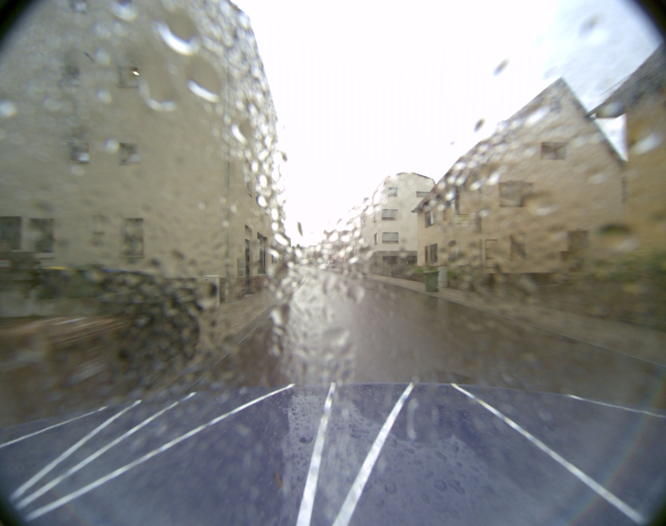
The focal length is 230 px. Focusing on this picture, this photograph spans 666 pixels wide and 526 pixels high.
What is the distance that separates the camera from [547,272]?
11765mm

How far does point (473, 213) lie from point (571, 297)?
5.43 m

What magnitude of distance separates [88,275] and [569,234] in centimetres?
2010

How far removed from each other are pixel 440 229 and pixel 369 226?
55.7 ft

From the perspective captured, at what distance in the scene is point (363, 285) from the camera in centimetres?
1631

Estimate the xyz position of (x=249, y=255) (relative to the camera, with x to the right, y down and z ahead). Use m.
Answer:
(-4.10, -0.51, 11.25)

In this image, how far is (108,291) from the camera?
6973mm

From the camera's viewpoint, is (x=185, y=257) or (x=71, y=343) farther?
(x=185, y=257)

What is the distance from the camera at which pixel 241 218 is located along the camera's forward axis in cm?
990

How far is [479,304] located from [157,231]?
40.8ft

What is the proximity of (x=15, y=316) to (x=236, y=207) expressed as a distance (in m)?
6.62

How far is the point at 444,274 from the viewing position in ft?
43.1

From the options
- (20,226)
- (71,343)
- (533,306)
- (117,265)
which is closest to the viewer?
(71,343)

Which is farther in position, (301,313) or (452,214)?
(452,214)

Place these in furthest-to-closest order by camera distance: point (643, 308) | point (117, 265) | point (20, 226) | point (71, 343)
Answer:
1. point (20, 226)
2. point (117, 265)
3. point (643, 308)
4. point (71, 343)

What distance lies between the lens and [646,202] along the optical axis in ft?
19.1

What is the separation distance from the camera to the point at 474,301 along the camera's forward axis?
9406 mm

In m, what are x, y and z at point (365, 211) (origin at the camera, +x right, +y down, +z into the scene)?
(4.63, -7.89, 34.29)

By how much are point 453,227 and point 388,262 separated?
53.2 feet

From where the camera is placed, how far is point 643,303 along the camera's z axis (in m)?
5.15

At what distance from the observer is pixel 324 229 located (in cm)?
7742

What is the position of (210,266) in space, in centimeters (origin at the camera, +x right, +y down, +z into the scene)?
(-466, 5, 882)
